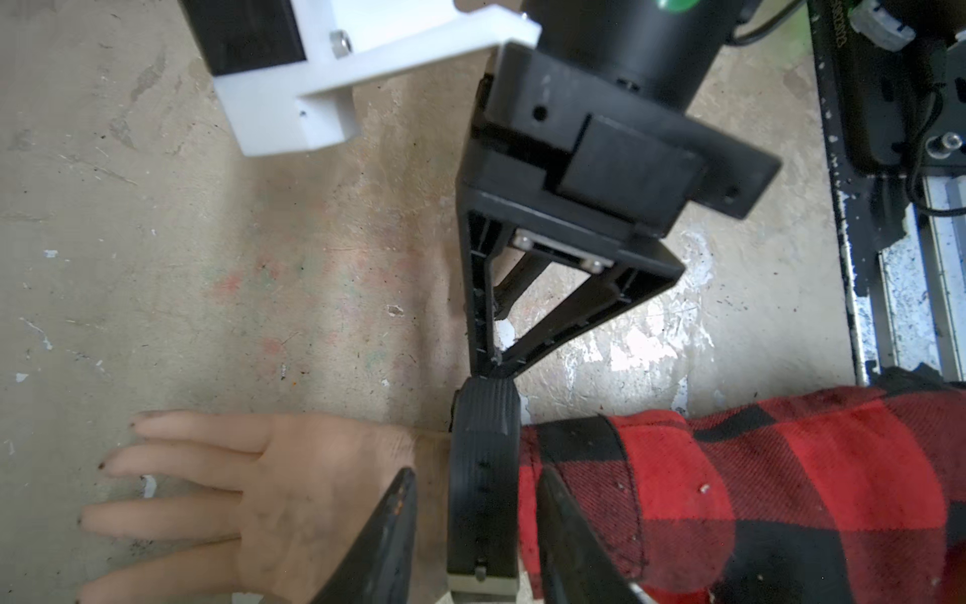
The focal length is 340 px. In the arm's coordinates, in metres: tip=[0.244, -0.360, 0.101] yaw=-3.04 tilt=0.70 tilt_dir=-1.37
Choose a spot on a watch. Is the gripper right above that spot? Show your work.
Watch: at (483, 471)
Spot straight below the gripper: (482, 477)
Error right in the picture ~ 0.001 m
Error up in the picture ~ 0.001 m
Picture right, in the arm's axes = (cos(yaw), sin(yaw)) = (cos(-3.04), sin(-3.04)) = (-0.995, -0.101)
Picture up, in the arm's axes = (-sin(yaw), cos(yaw)) = (0.101, -0.995)
Move = error right * picture right + error up * picture up = 0.001 * (-0.995, -0.101) + 0.001 * (0.101, -0.995) = (-0.001, -0.001) m
Goal = tip + move = (0.244, -0.360) + (-0.001, -0.001) = (0.243, -0.361) m
Distance to move = sqrt((-0.001)**2 + (-0.001)**2) = 0.001 m
Lined up (within 0.02 m)? 0.001 < 0.02, so yes
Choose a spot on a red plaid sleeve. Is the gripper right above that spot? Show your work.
Red plaid sleeve: at (732, 496)
Spot straight below the gripper: (482, 477)
Error right in the picture ~ 0.092 m
Error up in the picture ~ -0.013 m
Picture right, in the arm's axes = (cos(yaw), sin(yaw)) = (cos(-3.04), sin(-3.04)) = (-0.995, -0.101)
Picture up, in the arm's axes = (-sin(yaw), cos(yaw)) = (0.101, -0.995)
Move = error right * picture right + error up * picture up = 0.092 * (-0.995, -0.101) + (-0.013) * (0.101, -0.995) = (-0.093, 0.004) m
Goal = tip + move = (0.244, -0.360) + (-0.093, 0.004) = (0.151, -0.356) m
Distance to move = sqrt((-0.093)**2 + 0.004**2) = 0.093 m
Lined up (within 0.02 m)? 0.093 >= 0.02, so no
